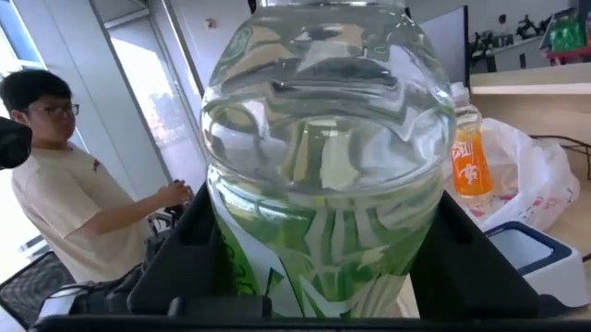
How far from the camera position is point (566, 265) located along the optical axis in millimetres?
305

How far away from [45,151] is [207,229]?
4.461 ft

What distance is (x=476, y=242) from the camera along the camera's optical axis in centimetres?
7.9

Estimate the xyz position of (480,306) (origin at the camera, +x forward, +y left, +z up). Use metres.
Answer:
(0.062, -0.039, -0.030)

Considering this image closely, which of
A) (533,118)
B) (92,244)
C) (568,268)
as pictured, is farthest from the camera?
(92,244)

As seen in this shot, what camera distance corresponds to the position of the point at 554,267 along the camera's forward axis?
305mm

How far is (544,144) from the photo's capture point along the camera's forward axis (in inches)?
19.30

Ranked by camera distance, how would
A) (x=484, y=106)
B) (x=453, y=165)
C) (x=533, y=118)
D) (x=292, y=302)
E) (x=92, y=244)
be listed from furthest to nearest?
(x=92, y=244) > (x=484, y=106) > (x=533, y=118) > (x=453, y=165) > (x=292, y=302)

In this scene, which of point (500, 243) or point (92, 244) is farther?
point (92, 244)

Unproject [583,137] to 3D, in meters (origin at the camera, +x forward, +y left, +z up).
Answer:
(0.624, -0.611, 0.056)

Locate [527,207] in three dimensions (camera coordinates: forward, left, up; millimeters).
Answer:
(441, -350, -63)

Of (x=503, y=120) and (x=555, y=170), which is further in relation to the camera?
(x=503, y=120)

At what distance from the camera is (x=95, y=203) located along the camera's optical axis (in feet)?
3.686

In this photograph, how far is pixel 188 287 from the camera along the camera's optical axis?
0.069 meters

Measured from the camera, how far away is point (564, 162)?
0.478 meters

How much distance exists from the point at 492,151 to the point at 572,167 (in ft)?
0.505

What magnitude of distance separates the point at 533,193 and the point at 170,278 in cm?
54.6

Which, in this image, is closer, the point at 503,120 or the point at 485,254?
the point at 485,254

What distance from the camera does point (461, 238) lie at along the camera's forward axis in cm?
8.2

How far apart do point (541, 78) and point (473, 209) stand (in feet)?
1.011

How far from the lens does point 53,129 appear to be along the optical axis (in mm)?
1108

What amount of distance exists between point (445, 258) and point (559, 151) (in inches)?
22.43

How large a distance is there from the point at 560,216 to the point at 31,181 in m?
1.433
